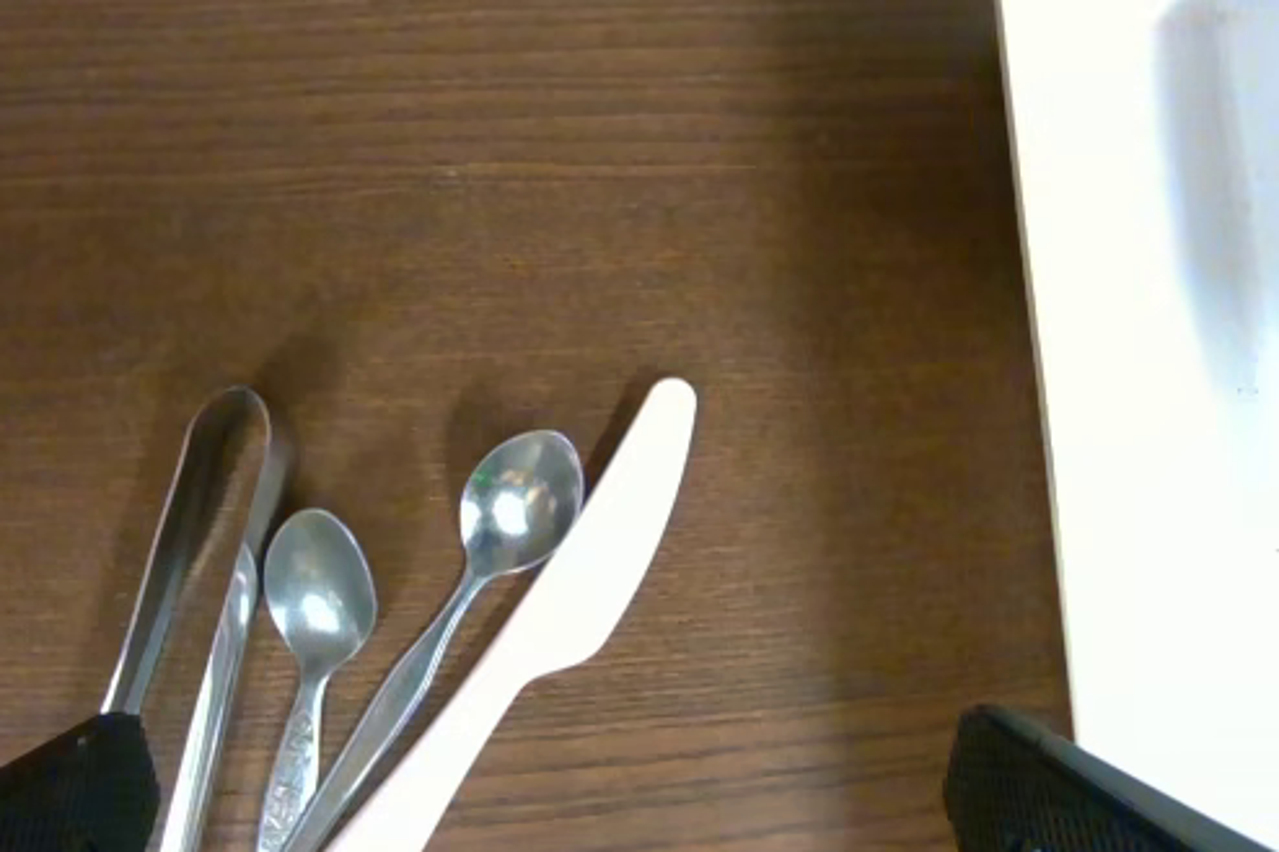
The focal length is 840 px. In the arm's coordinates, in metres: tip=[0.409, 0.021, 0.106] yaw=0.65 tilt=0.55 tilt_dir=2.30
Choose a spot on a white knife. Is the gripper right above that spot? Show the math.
White knife: at (563, 622)
Spot straight below the gripper: (572, 638)
Offset right in the image: about -0.003 m
Offset up in the image: about 0.003 m
Image right, in the arm's axes = (cos(yaw), sin(yaw)) = (cos(0.65), sin(0.65)) = (0.796, 0.605)
Image up, in the arm's axes = (-sin(yaw), cos(yaw)) = (-0.605, 0.796)
Move = offset right * image right + offset up * image up = -0.003 * (0.796, 0.605) + 0.003 * (-0.605, 0.796) = (-0.004, 0.001) m
Goal = tip + move = (0.409, 0.021) + (-0.004, 0.001) = (0.405, 0.022) m
Distance to move = sqrt((-0.004)^2 + 0.001^2) = 0.004 m
Lined up (within 0.02 m)? 0.004 < 0.02, so yes
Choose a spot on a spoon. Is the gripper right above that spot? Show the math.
Spoon: at (314, 576)
Spot straight below the gripper: (572, 638)
Offset right in the image: about -0.059 m
Offset up in the image: about 0.015 m
Image right, in the arm's axes = (cos(yaw), sin(yaw)) = (cos(0.65), sin(0.65)) = (0.796, 0.605)
Image up, in the arm's axes = (-sin(yaw), cos(yaw)) = (-0.605, 0.796)
Move = offset right * image right + offset up * image up = -0.059 * (0.796, 0.605) + 0.015 * (-0.605, 0.796) = (-0.056, -0.024) m
Goal = tip + move = (0.409, 0.021) + (-0.056, -0.024) = (0.353, -0.003) m
Distance to move = sqrt((-0.056)^2 + (-0.024)^2) = 0.061 m
Lined up (within 0.02 m)? 0.061 >= 0.02, so no
